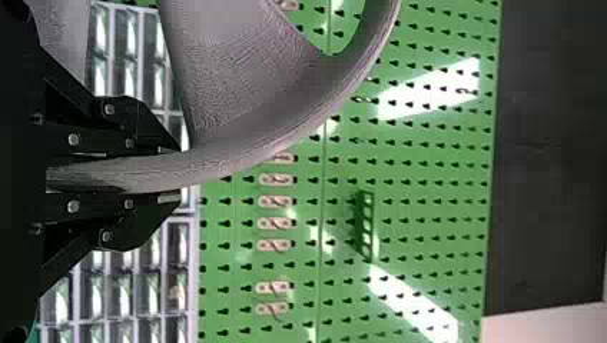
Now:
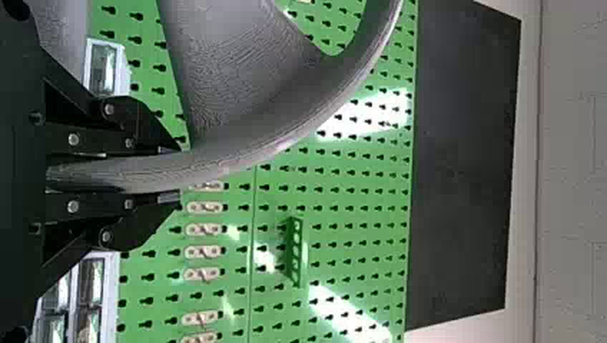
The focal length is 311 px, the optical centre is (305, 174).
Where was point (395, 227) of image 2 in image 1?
[474, 204]
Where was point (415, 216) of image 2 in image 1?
[497, 192]
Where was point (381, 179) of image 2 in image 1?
[458, 152]
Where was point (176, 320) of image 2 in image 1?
[251, 288]
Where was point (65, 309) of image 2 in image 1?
[157, 267]
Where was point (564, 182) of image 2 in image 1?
out of view
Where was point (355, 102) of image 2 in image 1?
[429, 68]
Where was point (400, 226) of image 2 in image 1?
[478, 203]
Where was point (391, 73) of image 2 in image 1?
[470, 34]
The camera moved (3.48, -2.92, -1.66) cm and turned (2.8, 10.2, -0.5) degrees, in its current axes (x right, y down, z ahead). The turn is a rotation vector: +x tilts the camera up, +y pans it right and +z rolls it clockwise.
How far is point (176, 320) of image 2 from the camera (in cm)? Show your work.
In image 1: (251, 288)
Lens distortion: small
Without the rotation = (251, 288) rotated by (-2.8, -10.2, 0.5) degrees = (189, 311)
Parallax in x = 189 − 176 = 13 px
Pixels from centre = 189 − 305 = -116 px
Depth = (focal length × move right − pixels from centre × move ahead) ÷ parallax = (311 × 3.48 − (-116) × (-1.66)) ÷ 13 = (1082.28 − 192.56) ÷ 13 = 889.72 ÷ 13 = 68.4 cm
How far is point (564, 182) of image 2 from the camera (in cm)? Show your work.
In image 1: out of view, so can't triangulate
Depth ≈ 125.3 cm
